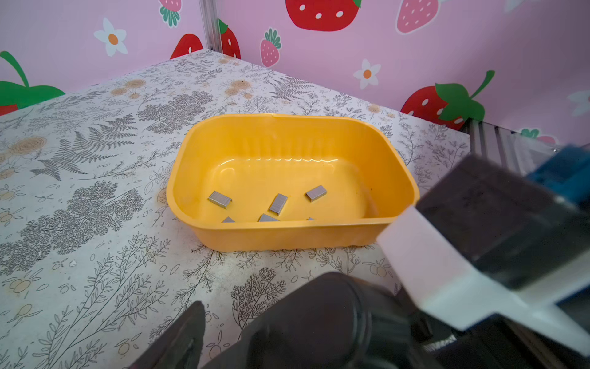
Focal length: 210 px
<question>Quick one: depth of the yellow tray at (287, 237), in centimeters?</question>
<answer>Approximately 19.5 centimeters.</answer>
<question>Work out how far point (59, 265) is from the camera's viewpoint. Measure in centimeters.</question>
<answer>I'd say 20.2 centimeters.</answer>
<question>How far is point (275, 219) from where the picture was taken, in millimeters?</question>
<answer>241 millimeters, roughly.</answer>
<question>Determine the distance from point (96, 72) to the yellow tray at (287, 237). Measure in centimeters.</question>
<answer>It comes to 56.4 centimeters.</answer>
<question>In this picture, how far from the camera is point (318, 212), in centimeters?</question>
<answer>About 25.9 centimeters from the camera.</answer>
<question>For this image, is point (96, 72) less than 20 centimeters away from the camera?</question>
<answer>No</answer>
